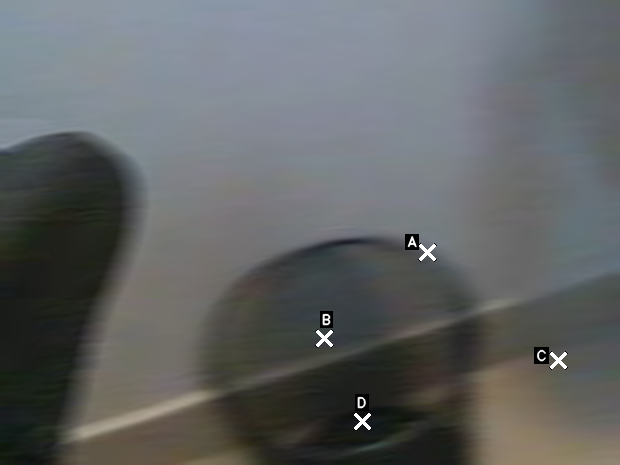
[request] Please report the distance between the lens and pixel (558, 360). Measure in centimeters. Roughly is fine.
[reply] 96
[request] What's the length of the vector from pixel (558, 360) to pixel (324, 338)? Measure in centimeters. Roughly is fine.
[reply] 25
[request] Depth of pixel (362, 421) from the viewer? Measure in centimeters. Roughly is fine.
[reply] 93
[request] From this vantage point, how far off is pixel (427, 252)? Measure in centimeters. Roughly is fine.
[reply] 85
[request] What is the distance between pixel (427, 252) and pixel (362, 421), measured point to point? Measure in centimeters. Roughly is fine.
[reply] 19
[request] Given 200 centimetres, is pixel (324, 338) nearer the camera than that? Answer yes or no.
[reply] Yes
